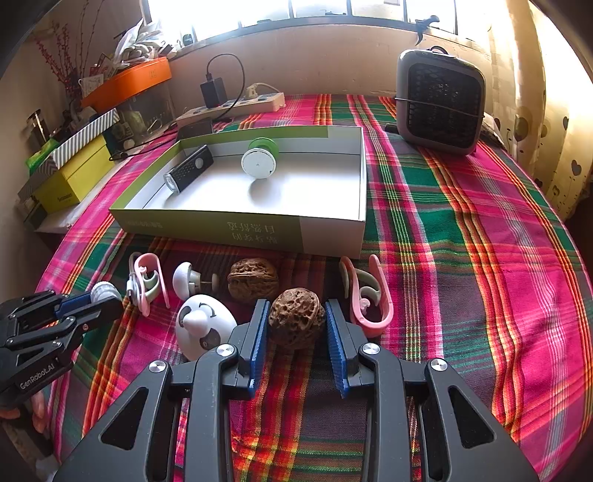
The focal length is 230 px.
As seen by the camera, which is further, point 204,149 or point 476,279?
point 204,149

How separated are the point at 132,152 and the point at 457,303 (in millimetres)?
634

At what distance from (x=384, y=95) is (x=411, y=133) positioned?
343mm

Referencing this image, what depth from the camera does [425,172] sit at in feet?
0.68

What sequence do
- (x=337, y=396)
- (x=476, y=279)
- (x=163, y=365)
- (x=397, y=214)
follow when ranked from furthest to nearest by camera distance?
1. (x=397, y=214)
2. (x=476, y=279)
3. (x=337, y=396)
4. (x=163, y=365)

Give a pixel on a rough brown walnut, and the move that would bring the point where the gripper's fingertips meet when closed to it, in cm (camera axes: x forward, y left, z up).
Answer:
[296, 317], offset (-2.3, 0.1, 0.4)

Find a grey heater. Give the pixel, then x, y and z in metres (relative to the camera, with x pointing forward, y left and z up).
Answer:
(439,102), at (0.186, -0.170, 0.172)

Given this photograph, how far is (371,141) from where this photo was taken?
10.35 inches

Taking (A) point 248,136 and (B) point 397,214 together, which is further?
(A) point 248,136

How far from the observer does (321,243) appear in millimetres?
142

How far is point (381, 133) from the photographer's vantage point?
10.71 inches

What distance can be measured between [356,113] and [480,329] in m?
0.38

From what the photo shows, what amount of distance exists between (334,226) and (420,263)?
0.225ft

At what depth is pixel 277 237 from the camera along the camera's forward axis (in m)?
0.15

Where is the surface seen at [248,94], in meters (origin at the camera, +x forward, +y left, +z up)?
(0.401, 0.100, 0.330)

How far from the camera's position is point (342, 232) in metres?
0.13

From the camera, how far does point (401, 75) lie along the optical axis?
191mm

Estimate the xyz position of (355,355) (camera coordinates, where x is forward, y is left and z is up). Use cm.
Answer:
(7.5, -2.2, -3.9)

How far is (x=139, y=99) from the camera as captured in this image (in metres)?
0.39
